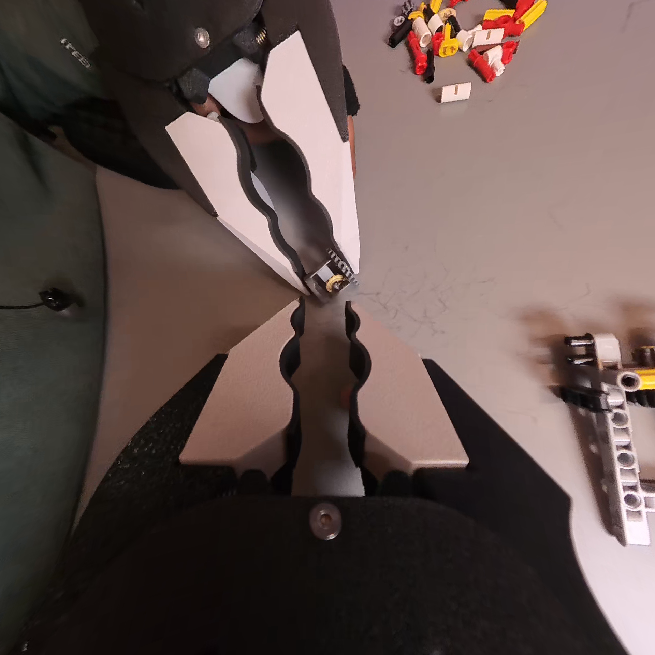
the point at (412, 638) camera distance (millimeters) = 38
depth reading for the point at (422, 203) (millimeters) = 166
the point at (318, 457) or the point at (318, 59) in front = point at (318, 59)
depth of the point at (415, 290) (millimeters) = 157
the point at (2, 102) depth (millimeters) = 228
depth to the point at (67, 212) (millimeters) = 217
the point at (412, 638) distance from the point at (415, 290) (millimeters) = 141
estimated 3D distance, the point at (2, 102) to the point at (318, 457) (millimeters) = 378
